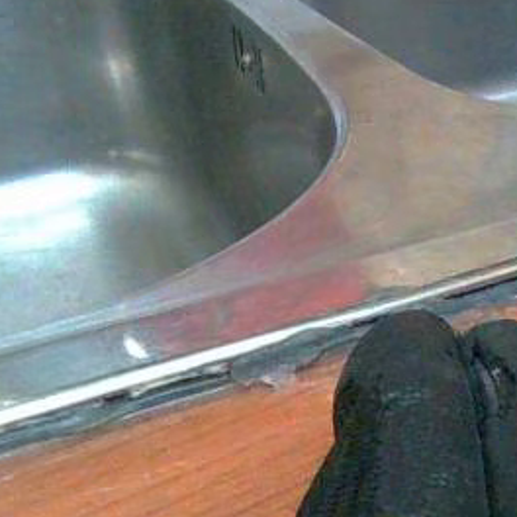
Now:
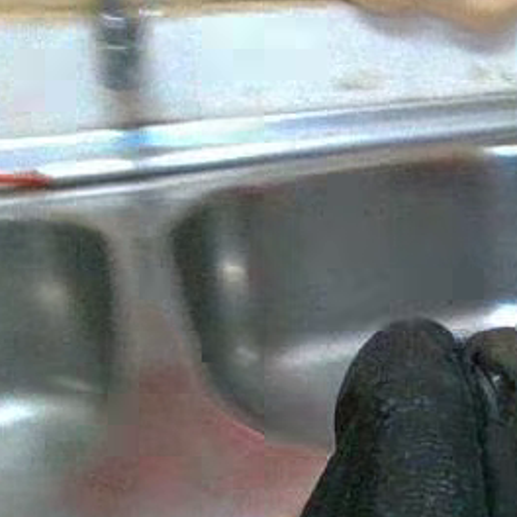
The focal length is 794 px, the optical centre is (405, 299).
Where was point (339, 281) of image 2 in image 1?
[406, 37]
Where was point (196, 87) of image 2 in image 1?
out of view
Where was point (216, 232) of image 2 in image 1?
out of view
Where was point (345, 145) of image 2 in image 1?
out of view
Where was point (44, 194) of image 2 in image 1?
out of view
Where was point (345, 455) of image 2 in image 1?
on the gripper
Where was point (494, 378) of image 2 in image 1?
on the gripper
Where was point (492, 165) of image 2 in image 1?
out of view
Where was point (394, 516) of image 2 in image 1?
on the gripper
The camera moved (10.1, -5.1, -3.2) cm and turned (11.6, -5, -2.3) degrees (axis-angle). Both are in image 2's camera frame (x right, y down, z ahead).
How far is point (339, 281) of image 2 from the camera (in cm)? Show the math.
Same point in image 1: (406, 37)
Lens distortion: small
With the camera's turn undone = (406, 37) rotated by (-11.6, 5, 2.3) degrees = (481, 207)
Parallax in x = 481 - 339 = 142 px
Pixels from centre = 481 - 405 = 76 px
Depth = (focal length * move right - pixels from centre * move ahead) / parallax = (794 * 10.1 - 76 * (-3.2)) / 142 = (8019.4 - (-243.2)) / 142 = 8262.6 / 142 = 58.2 cm
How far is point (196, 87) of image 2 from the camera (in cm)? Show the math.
Same point in image 1: out of view, so can't triangulate
Depth by eye ≈ 59.5 cm
